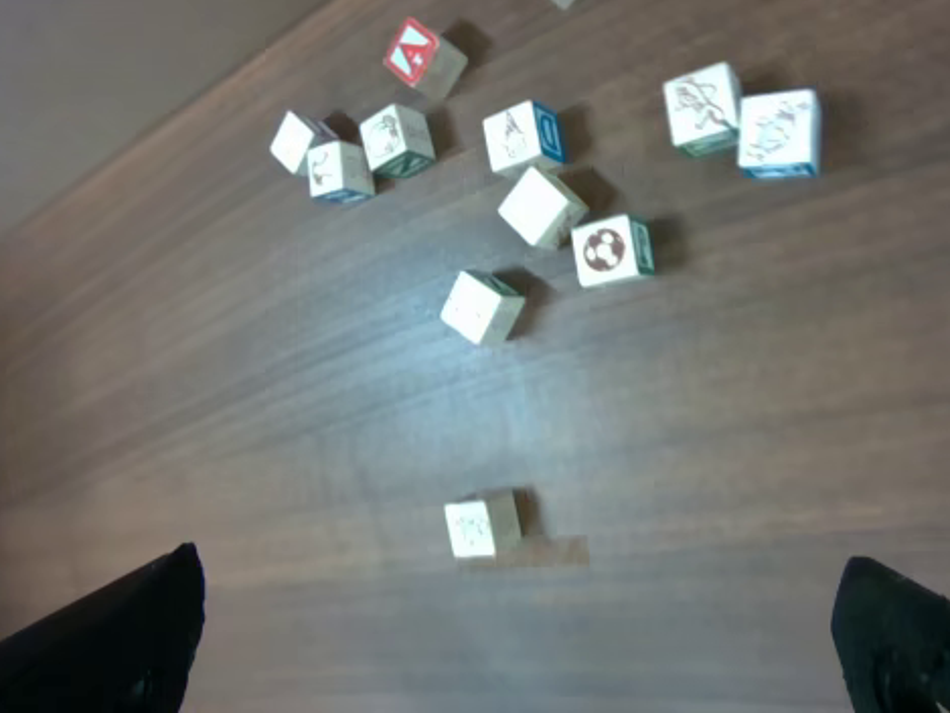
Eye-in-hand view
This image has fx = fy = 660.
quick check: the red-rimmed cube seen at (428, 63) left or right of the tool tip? Left.
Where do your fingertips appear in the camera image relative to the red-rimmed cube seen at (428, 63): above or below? Below.
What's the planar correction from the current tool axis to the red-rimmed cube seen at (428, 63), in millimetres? Left by 53 mm, up by 63 mm.
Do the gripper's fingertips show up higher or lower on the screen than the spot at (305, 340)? Lower.
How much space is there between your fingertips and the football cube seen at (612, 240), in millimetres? 243 mm.
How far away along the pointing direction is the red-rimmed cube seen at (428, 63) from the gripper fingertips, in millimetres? 328 mm.
